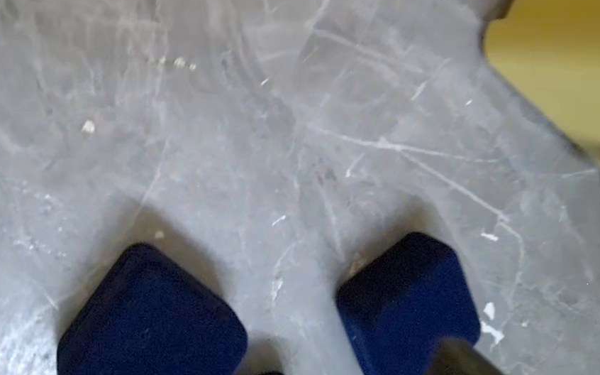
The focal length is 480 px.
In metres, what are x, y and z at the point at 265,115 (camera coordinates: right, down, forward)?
(-0.016, -0.030, 0.206)

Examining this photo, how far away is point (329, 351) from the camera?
25.1 centimetres

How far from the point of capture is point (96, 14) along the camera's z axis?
16.0 centimetres

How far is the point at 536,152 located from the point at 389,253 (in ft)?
0.371

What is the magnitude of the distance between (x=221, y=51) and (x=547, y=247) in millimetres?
228

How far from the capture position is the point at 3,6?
0.468ft

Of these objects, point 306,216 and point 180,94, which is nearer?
point 180,94

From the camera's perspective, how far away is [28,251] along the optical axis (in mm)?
167

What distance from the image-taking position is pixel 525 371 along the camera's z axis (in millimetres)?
329

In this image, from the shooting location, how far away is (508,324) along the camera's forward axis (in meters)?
0.314

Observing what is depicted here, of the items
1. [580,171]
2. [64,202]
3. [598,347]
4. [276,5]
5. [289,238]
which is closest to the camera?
[64,202]

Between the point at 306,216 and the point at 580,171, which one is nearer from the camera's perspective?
the point at 306,216

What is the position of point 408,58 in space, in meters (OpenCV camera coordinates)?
(0.051, -0.060, 0.241)

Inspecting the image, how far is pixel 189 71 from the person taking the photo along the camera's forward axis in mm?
184

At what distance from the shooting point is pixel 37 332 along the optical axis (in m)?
0.176

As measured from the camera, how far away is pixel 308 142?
22.0 cm

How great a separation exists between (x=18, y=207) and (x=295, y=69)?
4.90 inches

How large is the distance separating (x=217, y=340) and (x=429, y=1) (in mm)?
176

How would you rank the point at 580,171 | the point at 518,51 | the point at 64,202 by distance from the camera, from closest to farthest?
1. the point at 64,202
2. the point at 518,51
3. the point at 580,171

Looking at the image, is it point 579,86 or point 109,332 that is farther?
point 579,86

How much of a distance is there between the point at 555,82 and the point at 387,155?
0.084 metres

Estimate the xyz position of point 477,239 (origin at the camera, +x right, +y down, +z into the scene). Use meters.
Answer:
(0.090, 0.022, 0.289)
